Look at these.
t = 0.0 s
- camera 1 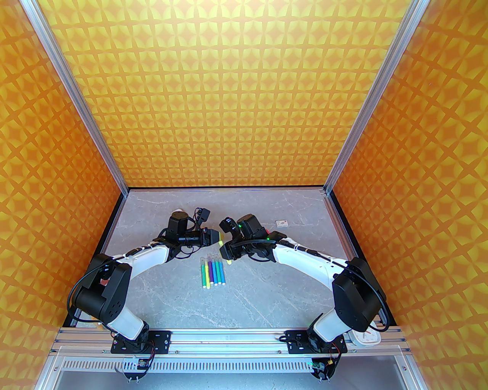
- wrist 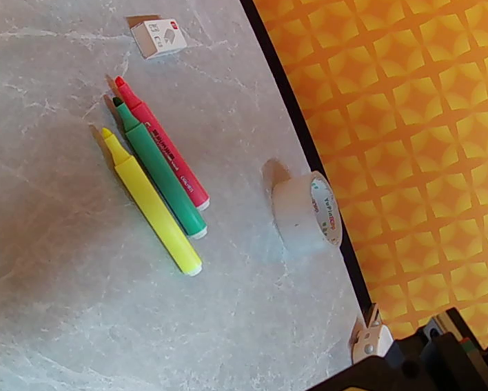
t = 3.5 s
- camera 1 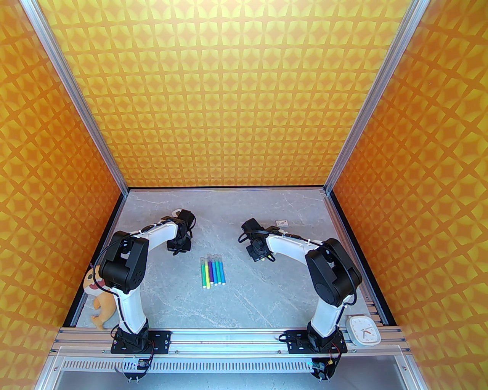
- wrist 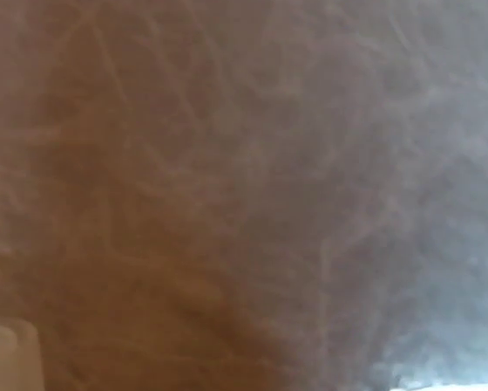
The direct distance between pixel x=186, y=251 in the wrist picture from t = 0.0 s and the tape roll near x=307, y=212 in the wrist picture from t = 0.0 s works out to 7.6 inches.
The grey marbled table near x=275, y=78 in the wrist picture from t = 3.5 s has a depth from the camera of 2.9 inches.
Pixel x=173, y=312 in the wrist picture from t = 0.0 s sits 12.4 inches from the camera.
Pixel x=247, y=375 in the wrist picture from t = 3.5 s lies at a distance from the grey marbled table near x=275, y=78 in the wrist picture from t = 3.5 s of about 1.7 inches.
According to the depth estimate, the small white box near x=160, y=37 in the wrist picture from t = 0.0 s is 14.7 inches from the camera.
